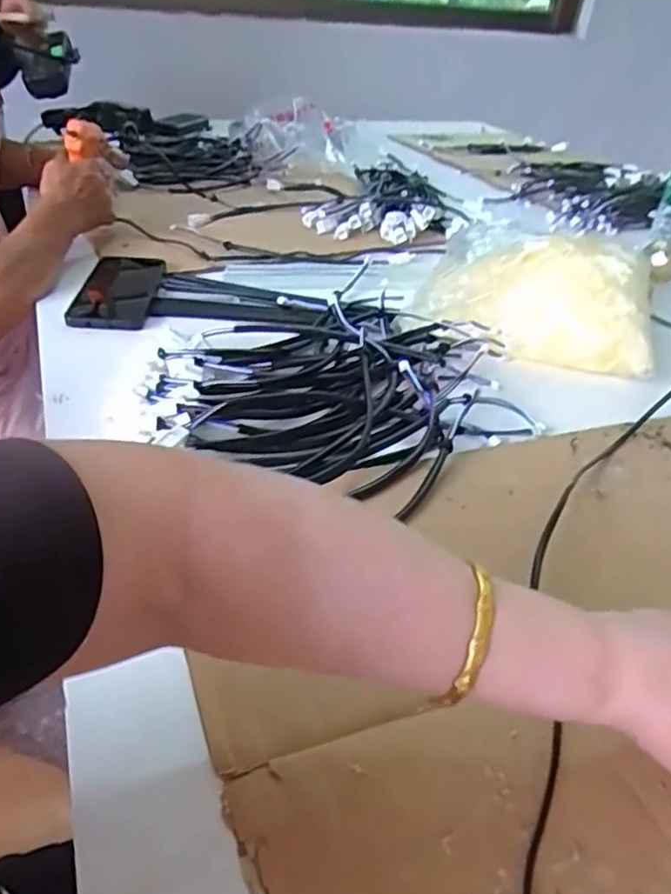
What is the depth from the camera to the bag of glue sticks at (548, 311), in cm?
69.3
